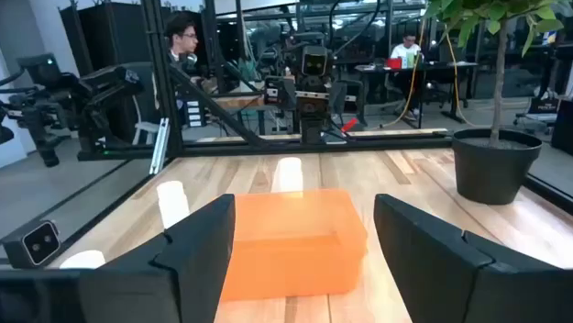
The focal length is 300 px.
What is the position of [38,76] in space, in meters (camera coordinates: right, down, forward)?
(-0.557, -0.190, 0.655)

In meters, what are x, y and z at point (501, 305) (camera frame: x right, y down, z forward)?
(0.039, 0.026, 0.054)

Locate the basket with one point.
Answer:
[290,239]

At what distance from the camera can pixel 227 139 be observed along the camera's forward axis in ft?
2.906

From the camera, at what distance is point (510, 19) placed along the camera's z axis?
38.6 cm

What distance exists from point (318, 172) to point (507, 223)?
13.16 inches

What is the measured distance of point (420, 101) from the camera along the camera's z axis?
3475 mm

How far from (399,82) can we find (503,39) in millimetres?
3478

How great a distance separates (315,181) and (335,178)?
0.131 feet

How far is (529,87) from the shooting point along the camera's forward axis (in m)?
3.709

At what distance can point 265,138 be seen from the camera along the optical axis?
2.855 feet

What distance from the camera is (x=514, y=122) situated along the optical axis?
332.9 cm

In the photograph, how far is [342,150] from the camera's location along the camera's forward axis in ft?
2.496

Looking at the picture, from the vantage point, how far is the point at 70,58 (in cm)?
377.6

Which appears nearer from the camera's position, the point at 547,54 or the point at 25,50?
the point at 547,54

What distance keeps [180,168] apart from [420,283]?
2.292 feet

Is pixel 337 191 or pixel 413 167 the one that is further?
pixel 413 167
